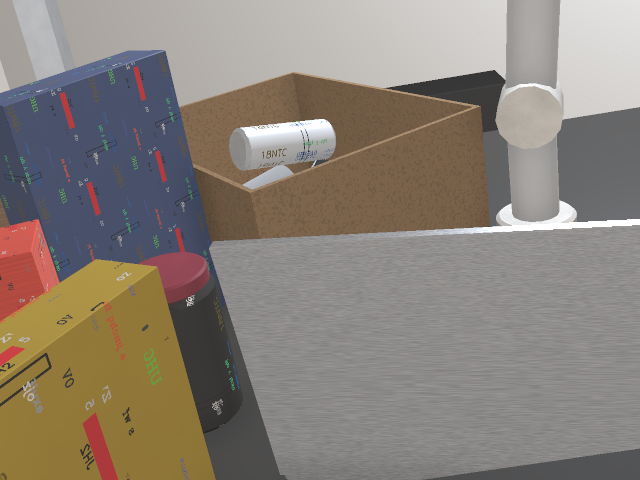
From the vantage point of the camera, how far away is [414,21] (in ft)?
11.128

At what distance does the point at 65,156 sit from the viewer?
728 millimetres

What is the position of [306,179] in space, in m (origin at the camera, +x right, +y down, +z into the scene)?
(-0.013, -0.060, 0.787)

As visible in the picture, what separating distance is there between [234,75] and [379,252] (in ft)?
12.510

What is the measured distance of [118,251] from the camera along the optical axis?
0.791 meters

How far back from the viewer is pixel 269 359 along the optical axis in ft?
1.841

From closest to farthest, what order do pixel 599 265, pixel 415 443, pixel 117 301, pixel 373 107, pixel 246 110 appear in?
pixel 599 265 < pixel 117 301 < pixel 415 443 < pixel 373 107 < pixel 246 110

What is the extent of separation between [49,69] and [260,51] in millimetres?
1094

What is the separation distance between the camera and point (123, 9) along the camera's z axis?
4478mm

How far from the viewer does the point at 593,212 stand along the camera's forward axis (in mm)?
990

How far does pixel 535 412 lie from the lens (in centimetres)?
54.0

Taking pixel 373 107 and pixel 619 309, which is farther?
pixel 373 107

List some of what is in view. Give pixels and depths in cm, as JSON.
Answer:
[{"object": "box", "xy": [103, 164], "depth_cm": 76.2}, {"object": "laptop", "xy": [439, 346], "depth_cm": 52.4}]

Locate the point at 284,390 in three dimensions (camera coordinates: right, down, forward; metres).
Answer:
(-0.026, 0.109, 0.576)

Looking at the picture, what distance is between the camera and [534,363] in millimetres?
516

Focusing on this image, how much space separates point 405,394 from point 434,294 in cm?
9.1

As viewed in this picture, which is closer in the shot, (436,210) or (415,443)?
(415,443)

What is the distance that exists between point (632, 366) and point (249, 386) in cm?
37.8
